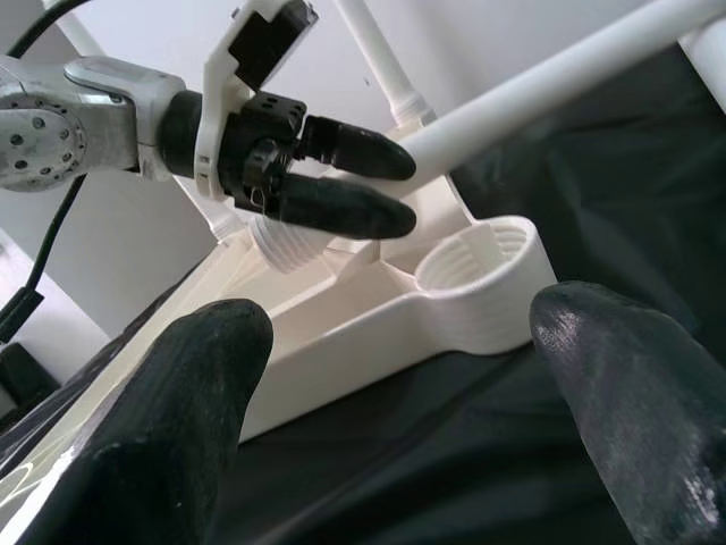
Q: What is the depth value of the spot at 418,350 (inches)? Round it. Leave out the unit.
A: 8
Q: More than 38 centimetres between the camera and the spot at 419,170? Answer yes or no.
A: No.
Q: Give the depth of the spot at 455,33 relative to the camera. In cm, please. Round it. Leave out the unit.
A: 64
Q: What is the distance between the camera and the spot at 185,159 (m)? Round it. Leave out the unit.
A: 0.25
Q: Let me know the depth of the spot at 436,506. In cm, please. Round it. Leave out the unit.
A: 14
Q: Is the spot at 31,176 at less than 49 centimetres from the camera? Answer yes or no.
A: Yes.
